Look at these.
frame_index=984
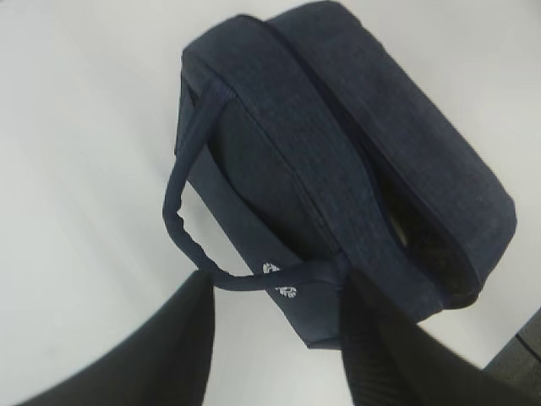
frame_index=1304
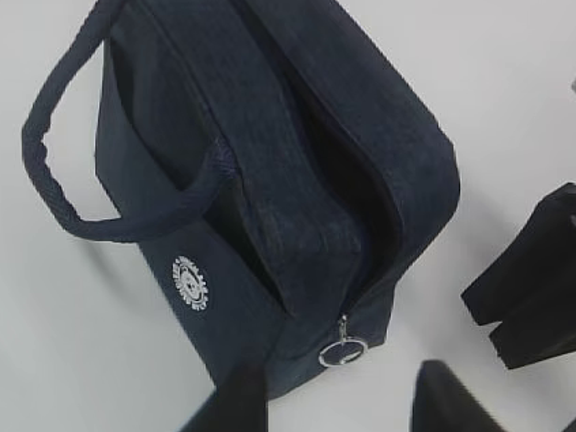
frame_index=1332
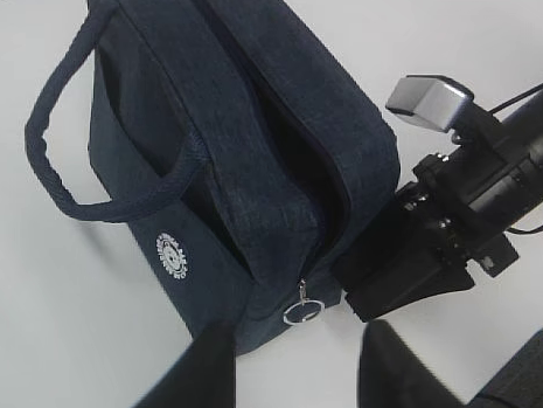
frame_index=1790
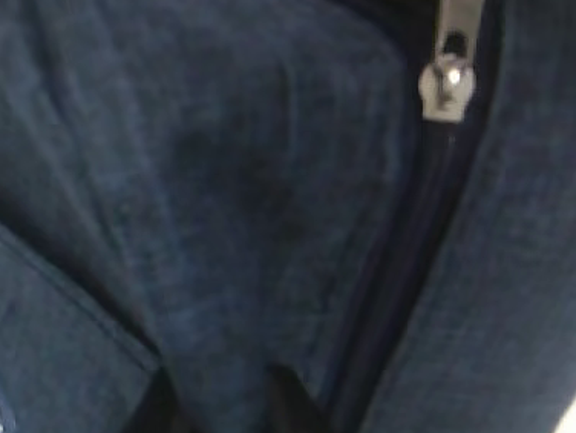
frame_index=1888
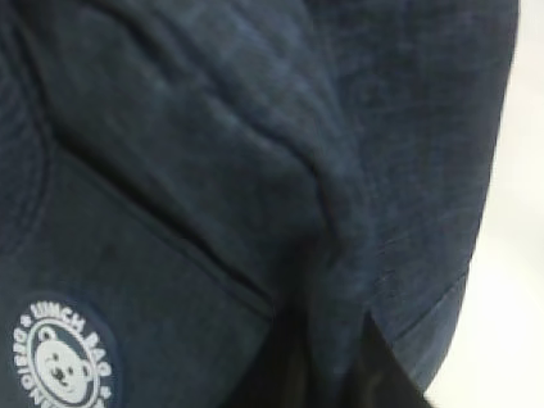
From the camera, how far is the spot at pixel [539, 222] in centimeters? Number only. 33.6
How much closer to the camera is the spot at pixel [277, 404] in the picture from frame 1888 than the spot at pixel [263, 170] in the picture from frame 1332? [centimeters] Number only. 19.4
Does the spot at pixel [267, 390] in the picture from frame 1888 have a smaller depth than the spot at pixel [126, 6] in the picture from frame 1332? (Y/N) Y
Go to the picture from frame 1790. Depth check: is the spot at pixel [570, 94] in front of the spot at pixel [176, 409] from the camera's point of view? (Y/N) N
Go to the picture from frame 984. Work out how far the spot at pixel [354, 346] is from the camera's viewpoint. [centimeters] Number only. 10.4
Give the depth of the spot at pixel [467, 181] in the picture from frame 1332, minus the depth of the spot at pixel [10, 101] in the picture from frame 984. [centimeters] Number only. -5.6
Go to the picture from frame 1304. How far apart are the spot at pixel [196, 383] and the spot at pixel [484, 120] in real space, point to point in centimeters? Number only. 34.1
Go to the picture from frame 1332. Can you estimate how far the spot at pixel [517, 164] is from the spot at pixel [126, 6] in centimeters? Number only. 22.5
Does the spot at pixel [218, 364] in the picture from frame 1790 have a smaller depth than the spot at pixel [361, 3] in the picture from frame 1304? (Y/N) Y
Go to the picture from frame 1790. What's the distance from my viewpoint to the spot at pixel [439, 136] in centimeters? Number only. 11.8
